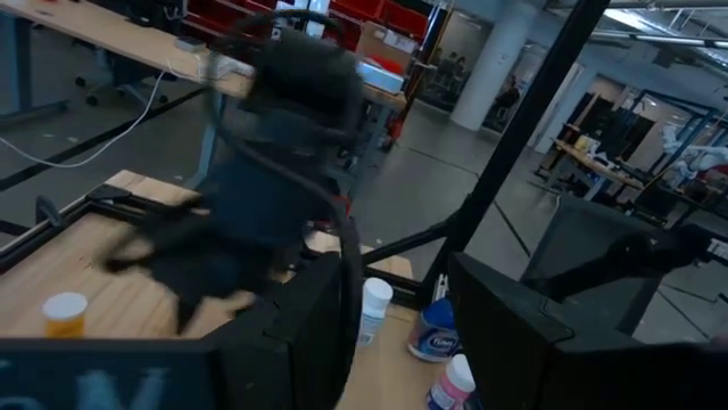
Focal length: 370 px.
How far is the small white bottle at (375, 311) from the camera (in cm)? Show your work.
Physical size ≈ 8.4 cm
Edge pixels: (372, 340), (379, 279)
Size in the image = √((379 − 372)² + (340 − 279)²) = 61 px
Distance from the camera = focal length × physical size / size in the image = 370 × 8.4 / 61 = 51.0 cm
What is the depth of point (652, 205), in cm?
415.3
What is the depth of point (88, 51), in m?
4.093
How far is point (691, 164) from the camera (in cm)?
401.9
